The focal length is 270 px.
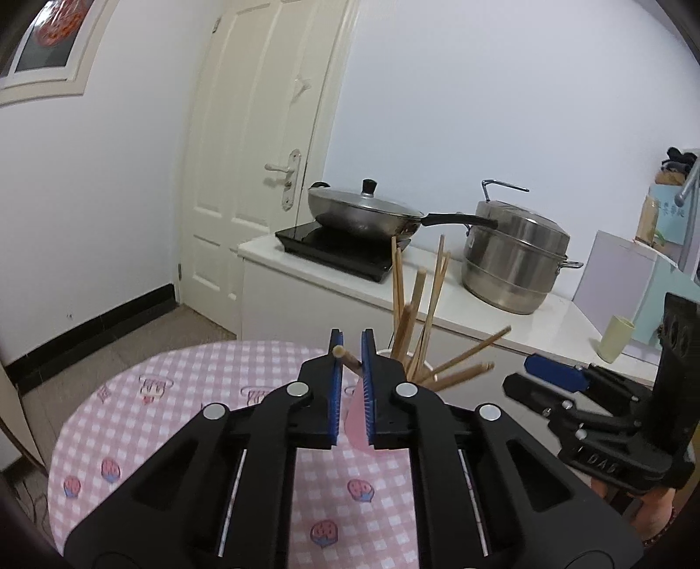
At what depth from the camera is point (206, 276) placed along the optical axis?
1395mm

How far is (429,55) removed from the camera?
2.400 feet

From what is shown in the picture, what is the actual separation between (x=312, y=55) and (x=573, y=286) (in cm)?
140.4

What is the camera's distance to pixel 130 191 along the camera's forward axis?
1045mm

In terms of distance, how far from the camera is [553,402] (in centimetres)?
11.2

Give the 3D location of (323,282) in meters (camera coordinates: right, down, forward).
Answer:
(-0.058, 0.025, 0.547)

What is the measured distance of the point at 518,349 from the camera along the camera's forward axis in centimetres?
44.7

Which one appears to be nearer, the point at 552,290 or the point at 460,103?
the point at 460,103

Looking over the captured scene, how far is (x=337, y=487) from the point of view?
0.709 ft

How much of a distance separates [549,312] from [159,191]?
1.893 metres

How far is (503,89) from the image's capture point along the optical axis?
68.4 cm

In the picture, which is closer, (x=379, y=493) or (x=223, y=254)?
(x=379, y=493)

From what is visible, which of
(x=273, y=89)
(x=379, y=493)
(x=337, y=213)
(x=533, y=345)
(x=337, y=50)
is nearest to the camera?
(x=379, y=493)

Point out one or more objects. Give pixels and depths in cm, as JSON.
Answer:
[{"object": "pink checked counter", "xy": [174, 402], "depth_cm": 25.7}, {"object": "pink cup", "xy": [357, 414], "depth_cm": 26.8}]

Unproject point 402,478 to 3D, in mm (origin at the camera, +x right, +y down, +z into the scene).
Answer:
(57, 236, 235)

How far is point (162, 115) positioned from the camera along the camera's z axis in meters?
1.038

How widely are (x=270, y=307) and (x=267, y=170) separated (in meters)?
0.655

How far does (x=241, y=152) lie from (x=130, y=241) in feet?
2.739
